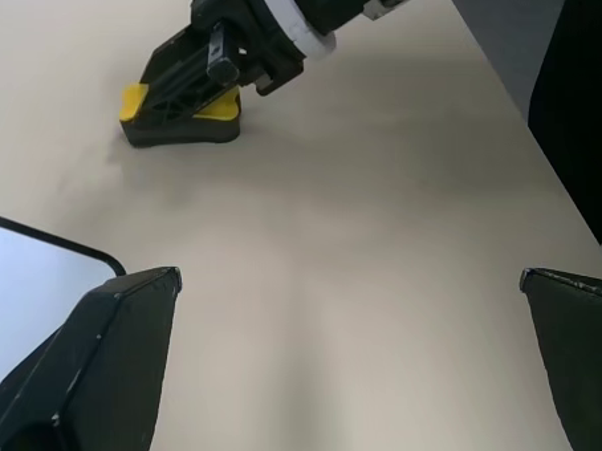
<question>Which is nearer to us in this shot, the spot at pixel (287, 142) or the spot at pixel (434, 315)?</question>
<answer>the spot at pixel (434, 315)</answer>
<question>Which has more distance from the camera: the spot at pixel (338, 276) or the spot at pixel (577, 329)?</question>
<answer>the spot at pixel (338, 276)</answer>
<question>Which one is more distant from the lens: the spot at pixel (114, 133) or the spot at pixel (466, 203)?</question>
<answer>the spot at pixel (114, 133)</answer>
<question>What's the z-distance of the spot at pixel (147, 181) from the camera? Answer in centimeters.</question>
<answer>28.7 centimeters</answer>
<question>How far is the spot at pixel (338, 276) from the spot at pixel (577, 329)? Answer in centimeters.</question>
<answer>16.0 centimeters</answer>
